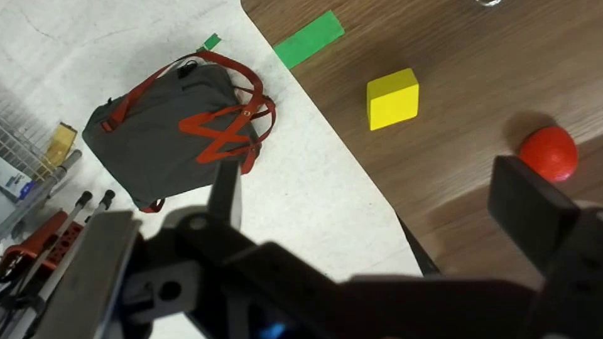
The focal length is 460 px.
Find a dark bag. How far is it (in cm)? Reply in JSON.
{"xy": [161, 135], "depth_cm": 104.4}
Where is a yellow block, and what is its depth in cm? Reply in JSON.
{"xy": [392, 91], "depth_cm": 37.0}
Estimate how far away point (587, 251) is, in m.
0.096
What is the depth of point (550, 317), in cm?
7.4
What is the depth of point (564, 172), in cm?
38.4
